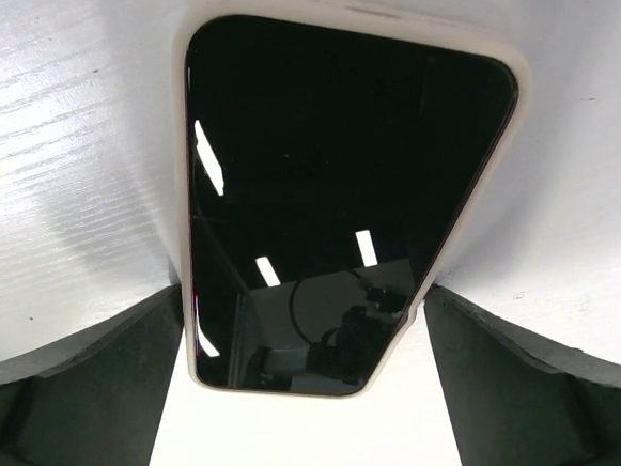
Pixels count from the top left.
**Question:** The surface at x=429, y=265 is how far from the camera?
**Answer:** Roughly 122 millimeters.

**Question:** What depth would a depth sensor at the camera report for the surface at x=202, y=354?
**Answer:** Roughly 150 millimeters.

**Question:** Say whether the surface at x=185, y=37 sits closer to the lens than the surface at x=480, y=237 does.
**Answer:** Yep.

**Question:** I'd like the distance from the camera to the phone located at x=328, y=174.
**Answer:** Roughly 99 millimeters.

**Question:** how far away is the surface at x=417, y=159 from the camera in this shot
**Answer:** Roughly 97 millimeters.

